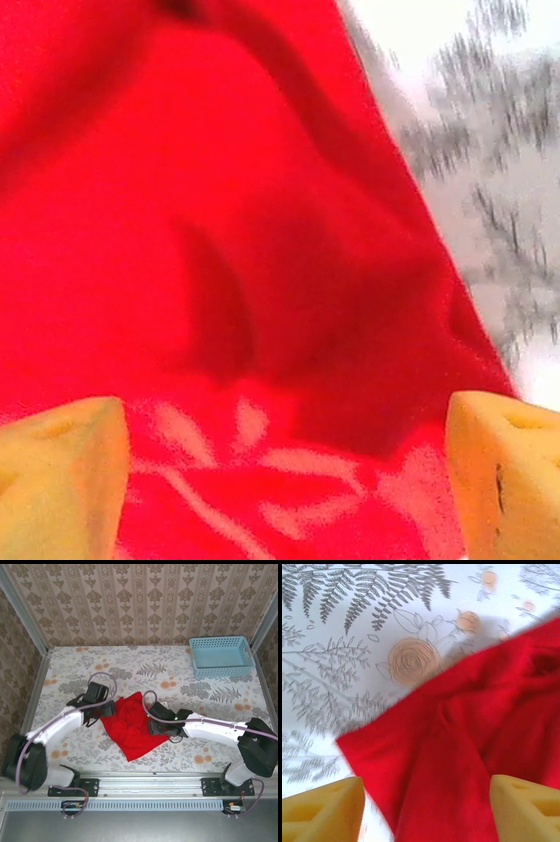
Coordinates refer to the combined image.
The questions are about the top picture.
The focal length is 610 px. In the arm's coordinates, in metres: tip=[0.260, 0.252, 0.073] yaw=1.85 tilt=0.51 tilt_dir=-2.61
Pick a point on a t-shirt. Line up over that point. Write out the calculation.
T-shirt: pixel (90, 209)
Spot straight below the gripper: (318, 345)
Gap right in the image ≈ -0.060 m
Gap up in the image ≈ 0.036 m
Image right, in the arm's axes = (cos(yaw), sin(yaw)) = (cos(1.85), sin(1.85)) = (-0.276, 0.961)
Image up, in the arm's axes = (-sin(yaw), cos(yaw)) = (-0.961, -0.276)
Move = gap right × image right + gap up × image up = -0.060 × (-0.276, 0.961) + 0.036 × (-0.961, -0.276) = (-0.018, -0.068) m
Target = tip + move = (0.260, 0.252) + (-0.018, -0.068) = (0.242, 0.184) m
Length of the move = √((-0.018)² + (-0.068)²) = 0.070 m
Lined up to begin with (within 0.02 m)? 0.070 ≥ 0.02, so no
